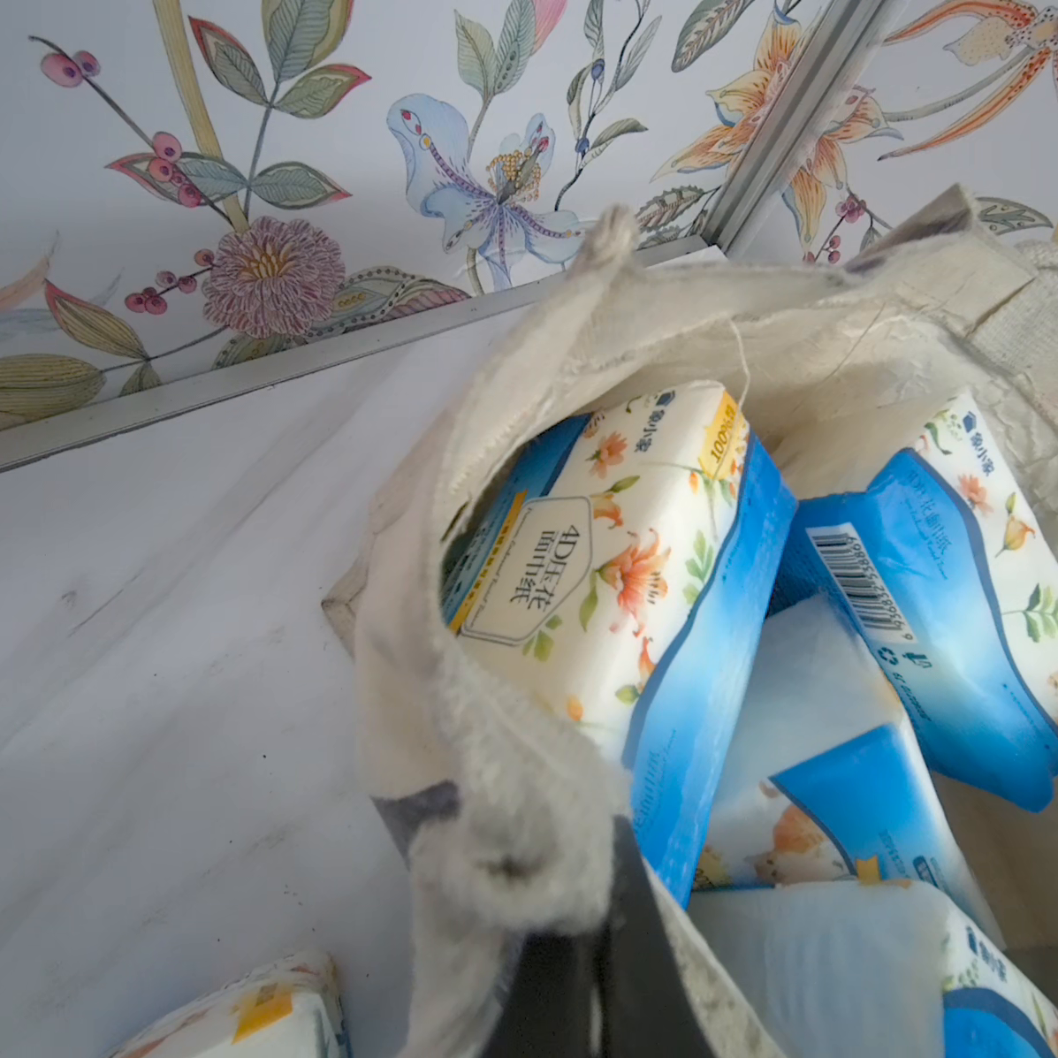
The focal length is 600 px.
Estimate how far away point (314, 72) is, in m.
0.30
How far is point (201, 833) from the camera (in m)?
0.28
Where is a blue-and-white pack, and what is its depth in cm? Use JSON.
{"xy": [916, 539], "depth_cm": 18.8}
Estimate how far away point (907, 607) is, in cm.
19.2
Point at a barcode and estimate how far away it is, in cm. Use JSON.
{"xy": [839, 546], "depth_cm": 19.0}
